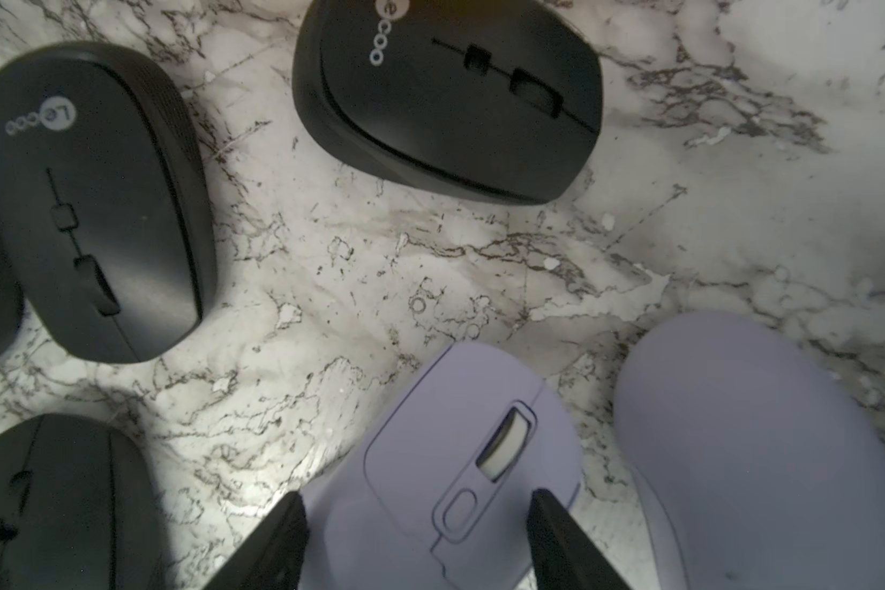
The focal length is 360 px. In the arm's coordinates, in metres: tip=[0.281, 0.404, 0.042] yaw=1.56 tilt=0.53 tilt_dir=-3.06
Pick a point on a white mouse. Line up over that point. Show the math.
White mouse: at (417, 554)
Spot straight below the gripper: (423, 519)
Gap right in the image: about -0.001 m
Gap up in the image: about -0.003 m
Image right, in the arm's axes = (cos(yaw), sin(yaw)) = (cos(1.56), sin(1.56)) = (0.011, 1.000)
Image up, in the arm's axes = (-sin(yaw), cos(yaw)) = (-1.000, 0.011)
Move = gap right * image right + gap up * image up = -0.001 * (0.011, 1.000) + (-0.003) * (-1.000, 0.011) = (0.003, -0.001) m
Goal = tip + move = (0.281, 0.404) + (0.003, -0.001) = (0.284, 0.403) m
Distance to move = sqrt(0.003^2 + (-0.001)^2) = 0.003 m
Already lined up (within 0.02 m)? 0.003 < 0.02, so yes
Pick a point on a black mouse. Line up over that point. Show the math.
Black mouse: at (449, 95)
Spot straight below the gripper: (423, 519)
Gap right in the image: about 0.007 m
Gap up in the image: about 0.106 m
Image right, in the arm's axes = (cos(yaw), sin(yaw)) = (cos(1.56), sin(1.56)) = (0.011, 1.000)
Image up, in the arm's axes = (-sin(yaw), cos(yaw)) = (-1.000, 0.011)
Move = gap right * image right + gap up * image up = 0.007 * (0.011, 1.000) + 0.106 * (-1.000, 0.011) = (-0.106, 0.008) m
Goal = tip + move = (0.281, 0.404) + (-0.106, 0.008) = (0.175, 0.412) m
Distance to move = sqrt((-0.106)^2 + 0.008^2) = 0.106 m
Already lined up (within 0.02 m)? 0.106 >= 0.02, so no
